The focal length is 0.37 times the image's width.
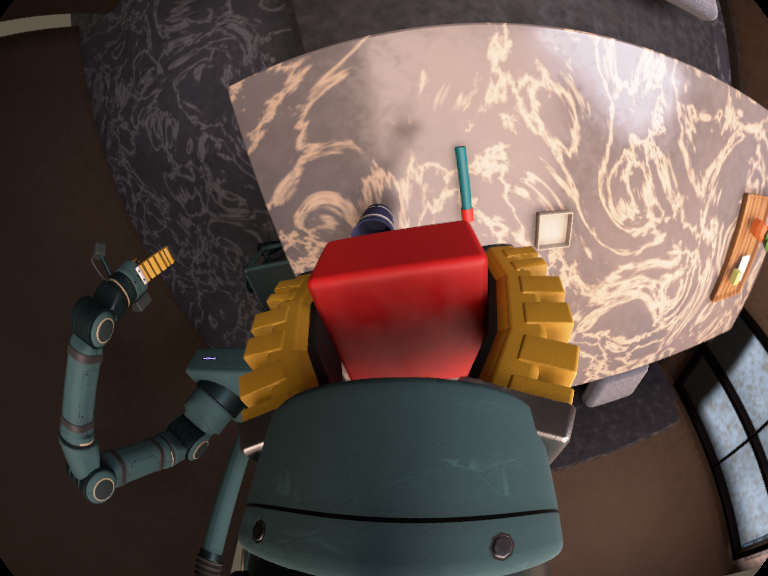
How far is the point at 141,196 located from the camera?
4.241ft

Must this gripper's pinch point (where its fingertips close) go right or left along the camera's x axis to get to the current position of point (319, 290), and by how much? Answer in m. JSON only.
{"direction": "left", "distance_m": 0.031}

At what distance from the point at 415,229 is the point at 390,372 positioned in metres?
0.06

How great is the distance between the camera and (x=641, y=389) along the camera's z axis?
1.28 meters

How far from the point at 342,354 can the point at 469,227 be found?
6.9 centimetres

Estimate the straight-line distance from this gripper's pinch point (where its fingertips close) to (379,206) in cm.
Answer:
47.1

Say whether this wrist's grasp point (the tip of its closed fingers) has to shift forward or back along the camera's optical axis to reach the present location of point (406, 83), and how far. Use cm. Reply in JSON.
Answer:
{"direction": "forward", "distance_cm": 31.0}

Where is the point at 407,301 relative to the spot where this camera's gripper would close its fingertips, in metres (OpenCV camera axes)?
(-0.002, 0.000, -0.026)

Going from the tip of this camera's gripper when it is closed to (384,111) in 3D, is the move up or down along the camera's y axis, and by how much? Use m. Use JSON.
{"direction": "up", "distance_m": 0.339}

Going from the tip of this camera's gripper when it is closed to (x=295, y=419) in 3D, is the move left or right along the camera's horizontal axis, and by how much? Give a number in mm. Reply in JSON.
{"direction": "left", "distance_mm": 25}

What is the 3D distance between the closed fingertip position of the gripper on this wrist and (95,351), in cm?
50.5

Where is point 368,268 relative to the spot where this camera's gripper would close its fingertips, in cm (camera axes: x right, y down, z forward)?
(-1.4, -1.1, -2.9)

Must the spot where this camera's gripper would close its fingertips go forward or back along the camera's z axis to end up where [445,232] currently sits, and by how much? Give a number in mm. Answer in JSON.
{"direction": "back", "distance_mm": 19}

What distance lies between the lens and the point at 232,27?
2.536 feet

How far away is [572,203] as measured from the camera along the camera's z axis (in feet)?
1.75

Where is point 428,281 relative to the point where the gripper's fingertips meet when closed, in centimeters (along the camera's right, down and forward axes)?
(0.4, -0.7, -3.1)

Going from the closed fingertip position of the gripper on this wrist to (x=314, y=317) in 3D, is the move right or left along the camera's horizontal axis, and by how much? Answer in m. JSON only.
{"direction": "left", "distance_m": 0.034}

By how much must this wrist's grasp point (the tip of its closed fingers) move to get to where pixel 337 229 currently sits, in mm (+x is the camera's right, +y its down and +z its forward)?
(-114, -136, 503)

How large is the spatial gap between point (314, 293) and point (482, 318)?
2.31 inches

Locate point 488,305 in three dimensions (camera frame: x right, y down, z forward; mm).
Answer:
(32, 5, 83)
